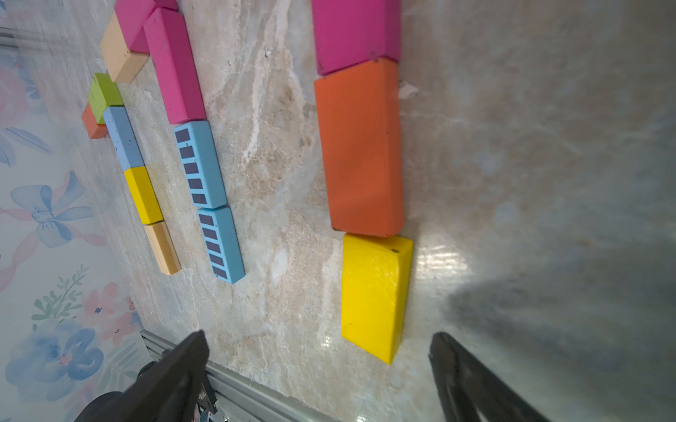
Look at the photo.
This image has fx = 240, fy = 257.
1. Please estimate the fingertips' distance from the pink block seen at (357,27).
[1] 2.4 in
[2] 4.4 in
2
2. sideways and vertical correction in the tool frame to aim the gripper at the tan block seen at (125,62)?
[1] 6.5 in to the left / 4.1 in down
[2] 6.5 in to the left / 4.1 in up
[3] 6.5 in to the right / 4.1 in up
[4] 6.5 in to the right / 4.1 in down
2
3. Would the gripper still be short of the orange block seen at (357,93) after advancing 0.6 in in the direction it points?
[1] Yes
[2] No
1
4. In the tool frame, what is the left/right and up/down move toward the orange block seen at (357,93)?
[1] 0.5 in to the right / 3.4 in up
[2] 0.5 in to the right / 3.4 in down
1
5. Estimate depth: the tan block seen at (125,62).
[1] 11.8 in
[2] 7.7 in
2
